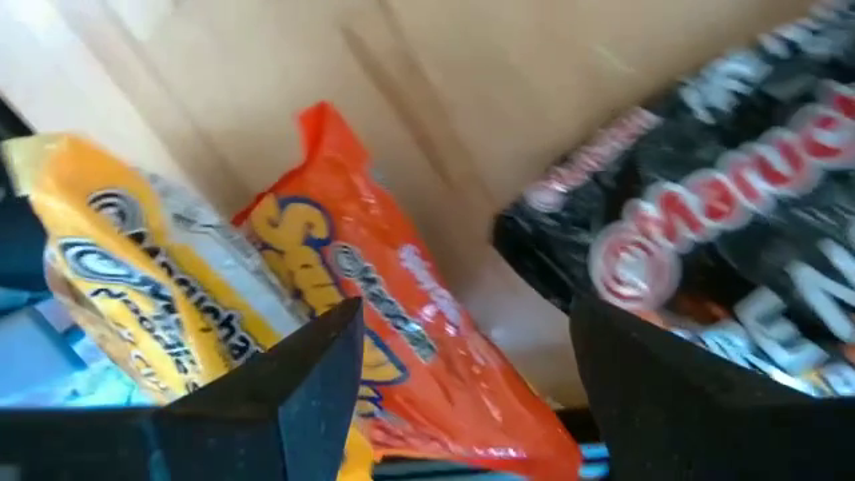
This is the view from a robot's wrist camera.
Does the yellow Maruchan noodle packet at <164, 285> lie more than 5 inches away from the gripper's fingertips in a direct line?
1. No 2. Yes
Answer: 1. No
Given that the yellow Maruchan noodle packet at <164, 285> won't move, must the red Maruchan packet at <449, 406> go left or right to reach it?
1. right 2. left
Answer: 2. left
in the picture, is the red Maruchan packet at <449, 406> down or up relative to the yellow Maruchan noodle packet at <164, 285>?
1. down 2. up
Answer: 1. down
